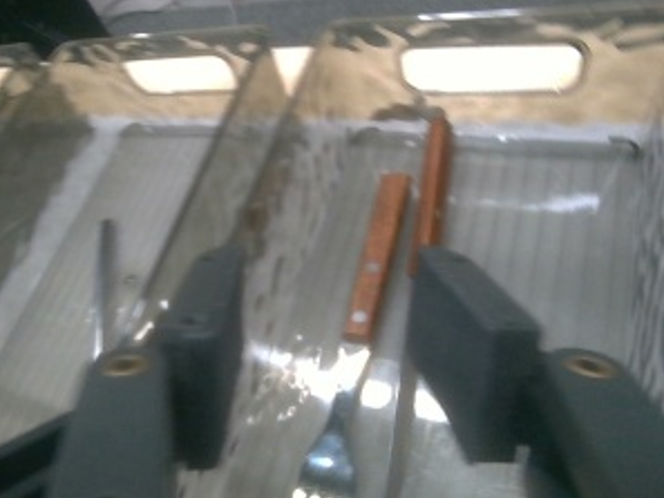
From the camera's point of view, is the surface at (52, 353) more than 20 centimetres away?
Yes
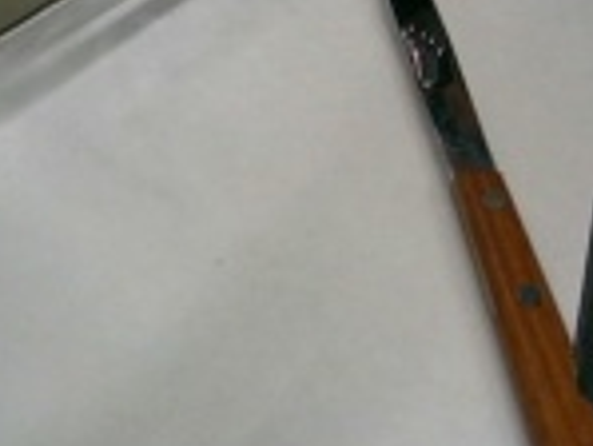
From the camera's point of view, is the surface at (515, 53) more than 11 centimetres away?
Yes
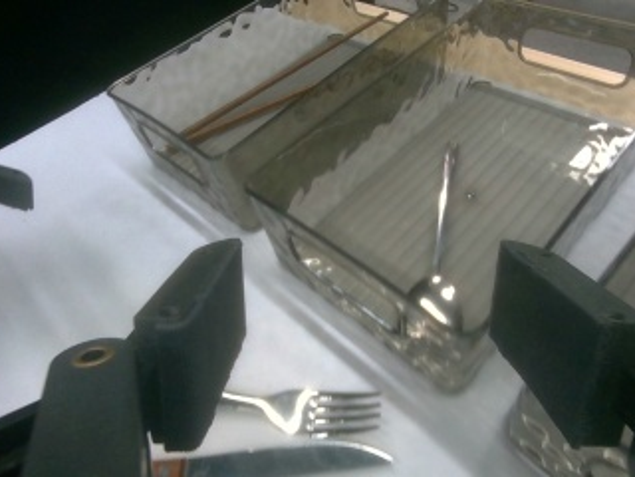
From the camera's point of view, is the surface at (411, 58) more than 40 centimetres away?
No
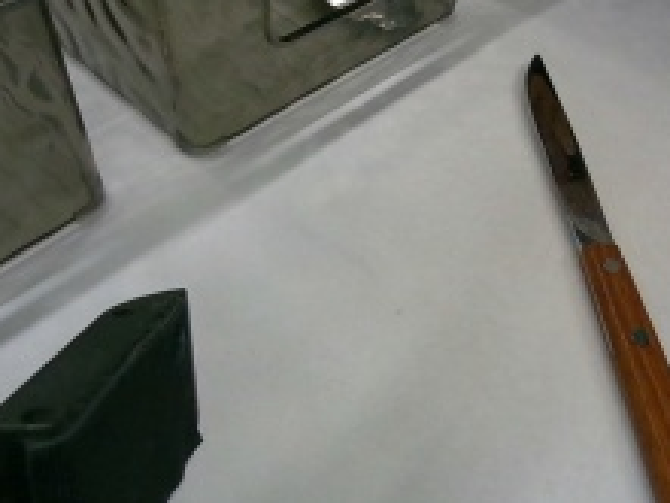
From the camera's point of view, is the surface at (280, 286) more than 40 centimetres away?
No
